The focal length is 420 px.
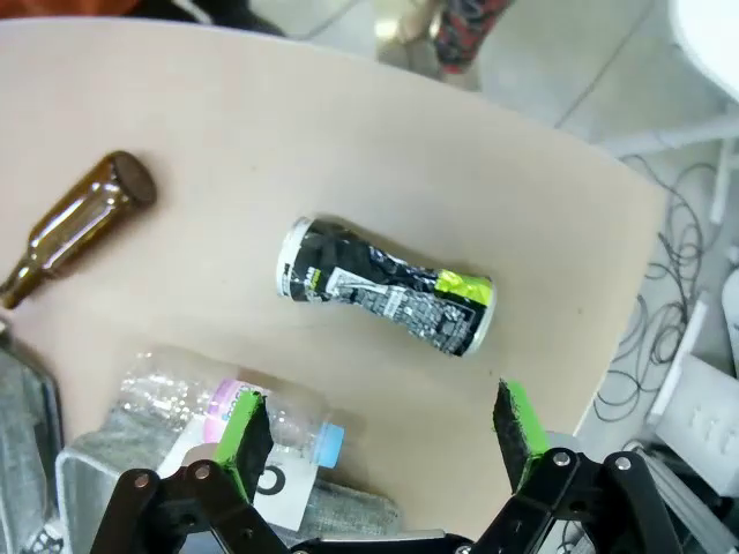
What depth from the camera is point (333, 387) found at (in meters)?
0.310

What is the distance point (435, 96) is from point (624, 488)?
26.6cm

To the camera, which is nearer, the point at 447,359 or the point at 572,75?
the point at 447,359

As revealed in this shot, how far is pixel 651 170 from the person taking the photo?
105.1 cm

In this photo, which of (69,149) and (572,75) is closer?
(69,149)

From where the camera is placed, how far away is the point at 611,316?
11.53 inches

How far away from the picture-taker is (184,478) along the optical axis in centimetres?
9.2

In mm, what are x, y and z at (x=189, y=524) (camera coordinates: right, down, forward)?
(-47, 62, 90)

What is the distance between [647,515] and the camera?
6.8 cm

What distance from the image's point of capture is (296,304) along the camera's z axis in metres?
0.300

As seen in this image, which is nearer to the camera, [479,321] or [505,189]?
[479,321]

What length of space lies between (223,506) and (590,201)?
300 mm

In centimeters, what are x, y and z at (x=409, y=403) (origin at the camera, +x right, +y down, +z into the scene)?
(2.9, 8.9, 31.0)

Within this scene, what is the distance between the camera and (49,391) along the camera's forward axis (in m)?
0.316

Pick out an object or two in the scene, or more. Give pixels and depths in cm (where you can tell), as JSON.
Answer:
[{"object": "clear plastic bottle", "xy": [224, 416]}, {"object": "dark can", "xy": [387, 285], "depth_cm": 25.1}]

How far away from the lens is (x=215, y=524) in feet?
0.253

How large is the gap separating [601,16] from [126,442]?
1.510 meters

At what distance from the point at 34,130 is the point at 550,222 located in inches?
18.01
